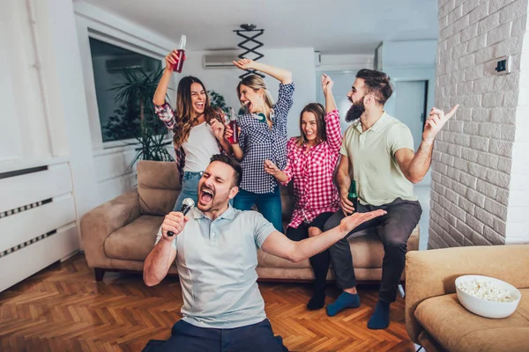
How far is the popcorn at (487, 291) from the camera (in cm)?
138.9
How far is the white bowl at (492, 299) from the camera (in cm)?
132.2
